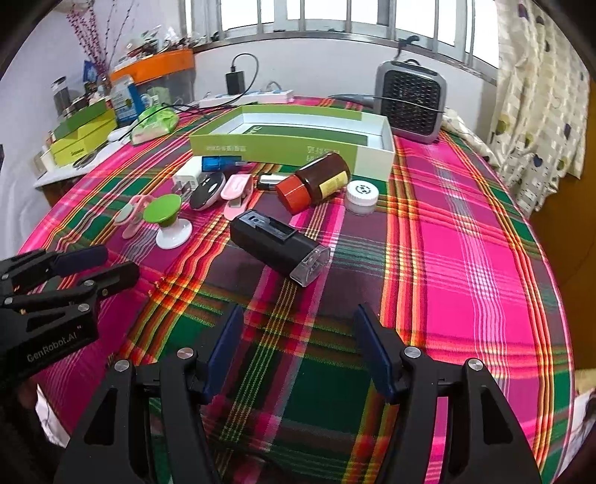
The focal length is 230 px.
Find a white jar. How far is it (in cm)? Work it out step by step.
Pixel: (361, 198)
Opposite edges: (345, 194), (377, 202)
Apparent size = √((377 − 345)² + (202 − 194)²) = 33 px
Actual size ≈ 2.6 cm
Distance from the camera = focal length × actual size ÷ apparent size = 230 × 2.6 ÷ 33 = 18.1 cm
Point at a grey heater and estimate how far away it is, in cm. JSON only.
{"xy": [412, 93], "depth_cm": 25.3}
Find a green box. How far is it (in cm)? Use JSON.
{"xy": [265, 138], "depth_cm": 21.7}
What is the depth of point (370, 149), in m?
0.196
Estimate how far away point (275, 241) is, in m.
0.134
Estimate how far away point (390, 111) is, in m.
0.289
